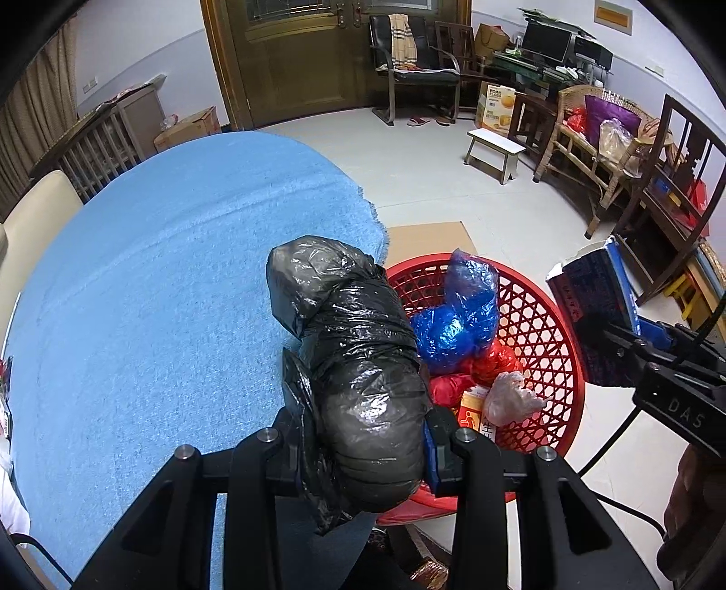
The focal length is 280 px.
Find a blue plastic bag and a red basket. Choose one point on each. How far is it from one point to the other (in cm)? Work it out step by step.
Blue plastic bag: pixel (444, 341), depth ≈ 26.9 cm
Red basket: pixel (530, 322), depth ≈ 28.5 cm
Gap across the image ≈ 11.7 cm
Depth gap = 28.5 - 26.9 = 1.6 cm
Total distance = √(gap across the image² + depth gap²) = √(11.7² + 1.6²) = 11.8 cm
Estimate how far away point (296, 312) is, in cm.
10.3
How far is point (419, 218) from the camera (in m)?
1.155
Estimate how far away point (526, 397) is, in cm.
24.2
